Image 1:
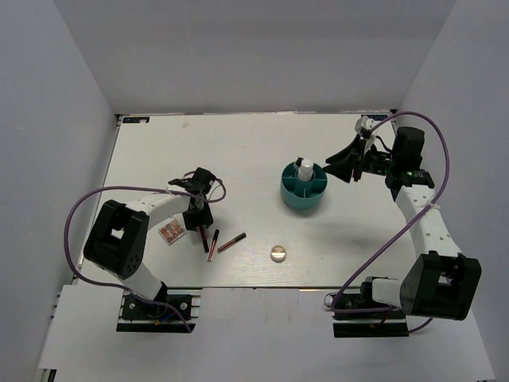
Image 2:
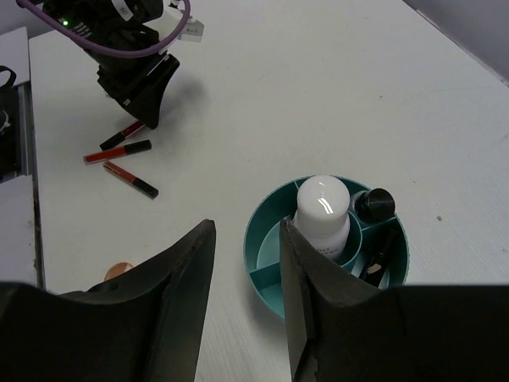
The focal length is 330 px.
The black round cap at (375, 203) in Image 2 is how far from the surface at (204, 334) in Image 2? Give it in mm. 231
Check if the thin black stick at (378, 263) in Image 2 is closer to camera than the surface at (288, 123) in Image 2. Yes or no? yes
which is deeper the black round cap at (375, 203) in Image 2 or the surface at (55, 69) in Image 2 surface at (55, 69) in Image 2
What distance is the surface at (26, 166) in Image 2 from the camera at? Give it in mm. 525
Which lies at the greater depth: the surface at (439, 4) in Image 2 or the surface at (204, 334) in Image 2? surface at (439, 4) in Image 2
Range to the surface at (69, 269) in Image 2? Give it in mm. 428
